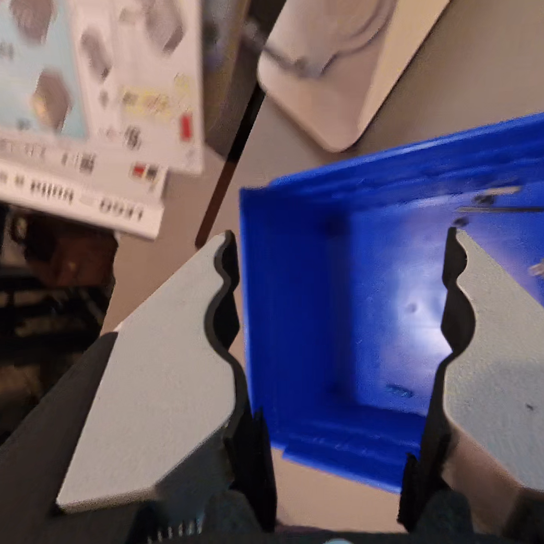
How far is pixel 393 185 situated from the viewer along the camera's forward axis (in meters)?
0.306

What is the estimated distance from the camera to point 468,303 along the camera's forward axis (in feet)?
0.298

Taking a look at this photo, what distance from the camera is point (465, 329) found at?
0.290 ft

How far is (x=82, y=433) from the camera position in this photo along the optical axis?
75 mm

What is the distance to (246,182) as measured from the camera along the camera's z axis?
1.620 ft

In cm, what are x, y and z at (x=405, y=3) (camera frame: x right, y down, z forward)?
(11.6, -22.8, 34.3)

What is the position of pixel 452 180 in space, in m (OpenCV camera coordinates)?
(0.132, -0.067, 0.285)

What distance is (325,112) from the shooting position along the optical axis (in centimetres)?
40.6

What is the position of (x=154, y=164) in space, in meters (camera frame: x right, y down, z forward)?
(-0.070, -0.069, 0.284)

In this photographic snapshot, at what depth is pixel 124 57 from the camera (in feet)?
0.805

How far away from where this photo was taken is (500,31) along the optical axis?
29.2cm

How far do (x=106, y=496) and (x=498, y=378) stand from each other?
6.7cm

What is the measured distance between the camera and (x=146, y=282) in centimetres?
65.1
